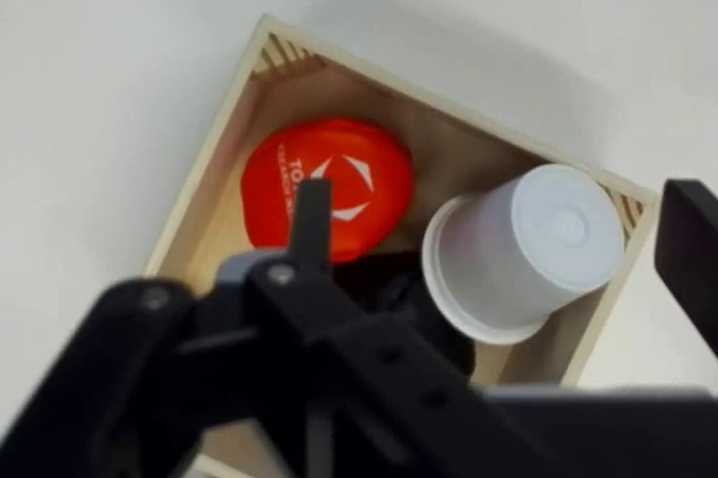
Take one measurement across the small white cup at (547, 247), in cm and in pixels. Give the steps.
True size ~ 6.1 cm
Opposite edges: (429, 292), (620, 220)
Apparent size = sqrt((620 - 429)**2 + (292 - 220)**2) = 204 px
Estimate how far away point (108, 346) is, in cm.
10.2
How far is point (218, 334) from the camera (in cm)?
11.4
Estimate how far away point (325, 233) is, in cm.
13.6
